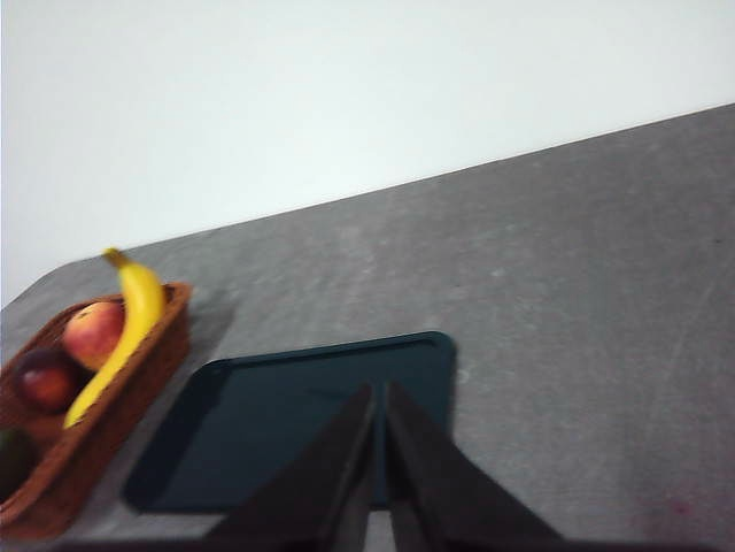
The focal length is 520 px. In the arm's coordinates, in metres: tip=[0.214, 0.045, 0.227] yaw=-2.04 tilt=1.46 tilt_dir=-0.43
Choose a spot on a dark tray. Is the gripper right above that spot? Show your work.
Dark tray: at (288, 420)
Where the gripper would land: below the image
Offset right in the image: about -0.148 m
Offset up in the image: about 0.231 m
Image right, in the arm's axes = (cos(yaw), sin(yaw)) = (cos(-2.04), sin(-2.04)) = (-0.452, -0.892)
Image up, in the arm's axes = (-sin(yaw), cos(yaw)) = (0.892, -0.452)
Move = offset right * image right + offset up * image up = -0.148 * (-0.452, -0.892) + 0.231 * (0.892, -0.452) = (0.273, 0.028) m
Goal = tip + move = (0.214, 0.045) + (0.273, 0.028) = (0.487, 0.073) m
Distance to move = sqrt(0.273^2 + 0.028^2) = 0.274 m
Lined up (within 0.02 m)? 0.274 >= 0.02, so no
